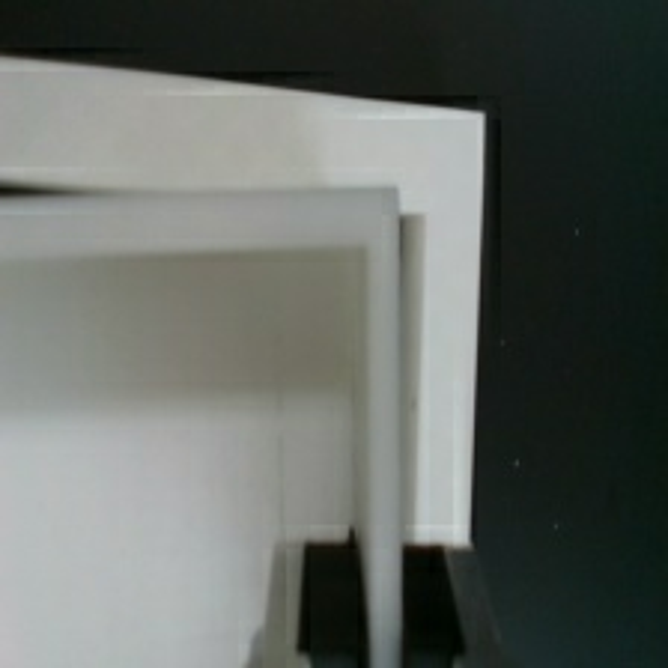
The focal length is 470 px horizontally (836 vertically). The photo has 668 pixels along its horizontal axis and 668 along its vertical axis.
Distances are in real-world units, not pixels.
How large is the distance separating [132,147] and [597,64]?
0.602ft

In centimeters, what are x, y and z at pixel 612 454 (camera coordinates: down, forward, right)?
(3.1, 21.0, 12.2)

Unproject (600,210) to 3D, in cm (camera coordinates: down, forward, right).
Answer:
(-2.9, 20.3, 11.2)

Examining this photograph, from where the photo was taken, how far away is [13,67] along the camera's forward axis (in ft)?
0.463

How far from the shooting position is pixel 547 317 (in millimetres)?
202

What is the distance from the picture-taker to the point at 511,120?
0.195m

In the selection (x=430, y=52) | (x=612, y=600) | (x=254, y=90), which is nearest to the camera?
(x=254, y=90)

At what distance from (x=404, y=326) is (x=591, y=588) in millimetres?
117

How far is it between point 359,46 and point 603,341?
0.128 metres

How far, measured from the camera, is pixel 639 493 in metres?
0.213

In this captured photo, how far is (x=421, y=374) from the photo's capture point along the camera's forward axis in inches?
6.50

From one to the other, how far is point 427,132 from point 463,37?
0.147ft

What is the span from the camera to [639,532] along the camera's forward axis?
8.42 inches

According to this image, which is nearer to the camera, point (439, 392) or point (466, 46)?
point (439, 392)

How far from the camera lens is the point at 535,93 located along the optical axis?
19.5 centimetres

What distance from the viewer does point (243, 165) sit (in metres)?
0.152

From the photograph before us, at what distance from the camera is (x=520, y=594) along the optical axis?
20.7cm

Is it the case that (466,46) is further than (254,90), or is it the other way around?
(466,46)

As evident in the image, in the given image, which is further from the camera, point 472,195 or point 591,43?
point 591,43

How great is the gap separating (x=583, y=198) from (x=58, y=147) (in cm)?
19.8

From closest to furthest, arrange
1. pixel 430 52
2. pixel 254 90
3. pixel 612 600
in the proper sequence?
pixel 254 90, pixel 430 52, pixel 612 600

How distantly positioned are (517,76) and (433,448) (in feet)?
0.313

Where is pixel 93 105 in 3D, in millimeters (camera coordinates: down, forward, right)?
(-38, 145, -75)
